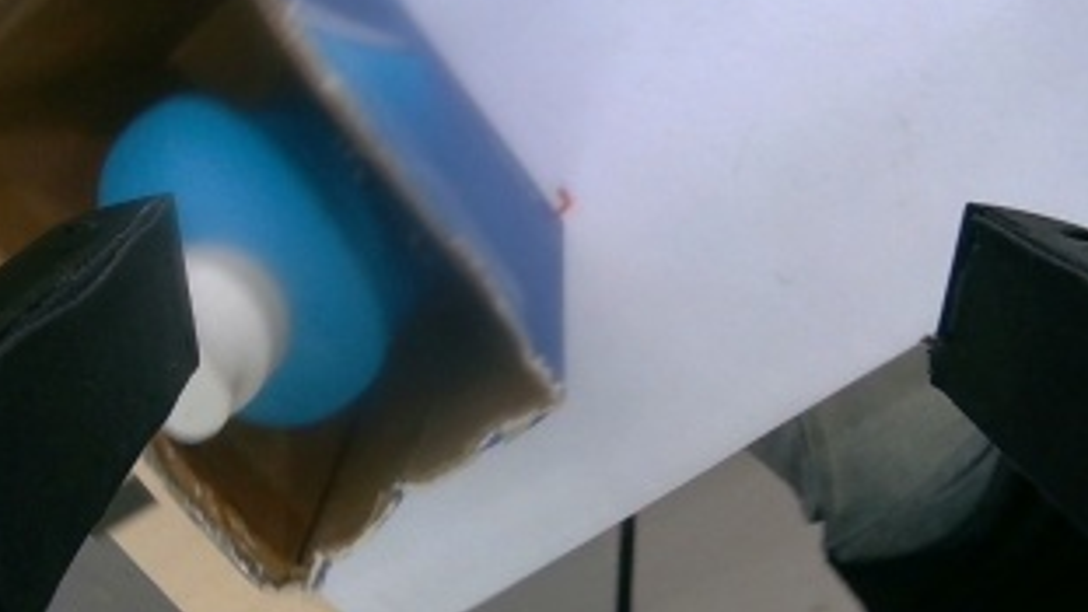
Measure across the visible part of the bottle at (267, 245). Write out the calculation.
True size ≈ 8.0 cm
Endpoints: (225, 103), (319, 418)
Size in the image = sqrt((319 - 225)^2 + (418 - 103)^2) = 329 px
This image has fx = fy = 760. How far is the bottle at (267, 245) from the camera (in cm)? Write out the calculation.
Distance = focal length * true size / size in the image = 760 * 8.0 / 329 = 18.5 cm
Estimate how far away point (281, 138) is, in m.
0.183
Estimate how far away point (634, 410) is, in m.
0.352
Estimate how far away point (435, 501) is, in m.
0.370
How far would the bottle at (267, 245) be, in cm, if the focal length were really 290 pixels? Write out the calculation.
Distance = focal length * true size / size in the image = 290 * 8.0 / 329 = 7.1 cm
